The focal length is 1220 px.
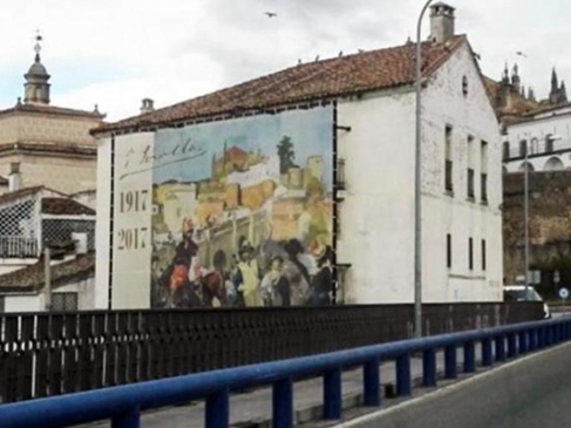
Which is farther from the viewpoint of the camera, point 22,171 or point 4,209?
point 22,171

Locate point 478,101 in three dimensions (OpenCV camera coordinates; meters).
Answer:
(7.27, -4.23, 45.56)

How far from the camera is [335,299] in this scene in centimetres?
4050

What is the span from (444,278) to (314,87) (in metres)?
8.46

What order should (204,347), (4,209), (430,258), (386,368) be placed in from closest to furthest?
(204,347), (386,368), (430,258), (4,209)

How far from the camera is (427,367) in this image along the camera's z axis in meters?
19.9

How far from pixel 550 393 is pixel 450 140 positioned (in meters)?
25.3

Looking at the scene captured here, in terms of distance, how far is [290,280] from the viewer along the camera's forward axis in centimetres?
4136

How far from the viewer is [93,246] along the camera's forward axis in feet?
187

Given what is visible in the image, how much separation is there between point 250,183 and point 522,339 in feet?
52.4

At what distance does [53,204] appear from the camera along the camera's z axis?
189ft

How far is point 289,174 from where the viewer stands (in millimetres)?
42136

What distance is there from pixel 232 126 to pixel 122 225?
6.89 m

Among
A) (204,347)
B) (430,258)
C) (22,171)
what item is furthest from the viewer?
(22,171)

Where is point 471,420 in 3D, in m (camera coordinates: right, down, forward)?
(2.23, 2.47, 14.56)

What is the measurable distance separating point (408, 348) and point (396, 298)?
21.5 metres

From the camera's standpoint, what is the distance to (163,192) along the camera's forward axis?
1847 inches

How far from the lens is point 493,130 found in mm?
47199

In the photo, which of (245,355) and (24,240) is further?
(24,240)

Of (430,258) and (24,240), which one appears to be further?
(24,240)

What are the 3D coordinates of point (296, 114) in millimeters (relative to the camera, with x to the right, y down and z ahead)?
(370, -3490, 42697)

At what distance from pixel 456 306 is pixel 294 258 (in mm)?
10598

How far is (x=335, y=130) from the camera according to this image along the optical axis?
41.4 meters
